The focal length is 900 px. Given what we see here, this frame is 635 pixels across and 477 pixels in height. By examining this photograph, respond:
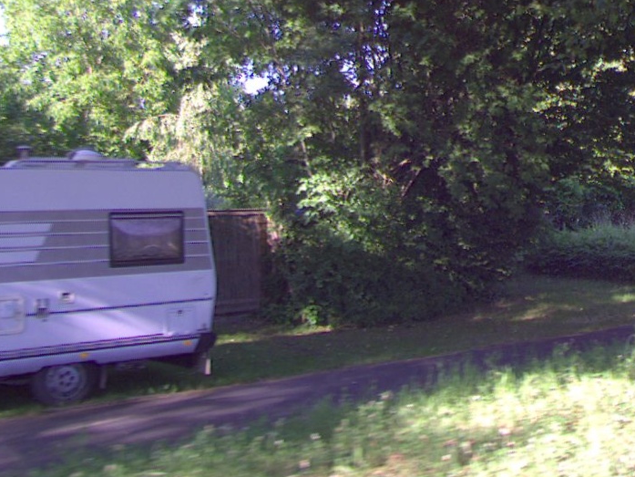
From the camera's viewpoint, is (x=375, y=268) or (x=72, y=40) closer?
(x=375, y=268)

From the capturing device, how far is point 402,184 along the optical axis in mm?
17643

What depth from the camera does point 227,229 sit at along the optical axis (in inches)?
679

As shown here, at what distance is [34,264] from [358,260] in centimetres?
815

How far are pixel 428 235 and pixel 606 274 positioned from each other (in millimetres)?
6975

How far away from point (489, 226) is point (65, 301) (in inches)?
403

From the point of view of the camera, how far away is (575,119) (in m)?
18.7

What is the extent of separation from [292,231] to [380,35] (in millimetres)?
3986

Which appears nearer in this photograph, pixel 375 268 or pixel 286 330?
pixel 286 330

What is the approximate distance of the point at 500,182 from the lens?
16.7m

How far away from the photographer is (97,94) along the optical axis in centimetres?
4882

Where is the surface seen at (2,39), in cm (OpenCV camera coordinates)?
(-1782, -1105, 5433)

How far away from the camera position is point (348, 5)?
16.1m

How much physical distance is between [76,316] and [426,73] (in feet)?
28.2

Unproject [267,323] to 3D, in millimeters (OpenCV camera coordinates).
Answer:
(-860, 1456, 16801)

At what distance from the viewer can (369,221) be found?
1765 cm

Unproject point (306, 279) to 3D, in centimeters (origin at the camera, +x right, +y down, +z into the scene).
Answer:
(-16, 71, 1680)

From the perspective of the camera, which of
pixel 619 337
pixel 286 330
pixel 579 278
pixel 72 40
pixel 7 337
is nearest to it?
pixel 7 337

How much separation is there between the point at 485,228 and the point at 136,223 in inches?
356

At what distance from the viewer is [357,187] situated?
1817 cm

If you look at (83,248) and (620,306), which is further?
(620,306)

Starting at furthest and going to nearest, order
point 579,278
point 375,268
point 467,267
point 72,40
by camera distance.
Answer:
point 72,40 → point 579,278 → point 467,267 → point 375,268

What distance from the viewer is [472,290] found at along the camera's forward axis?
18974 millimetres
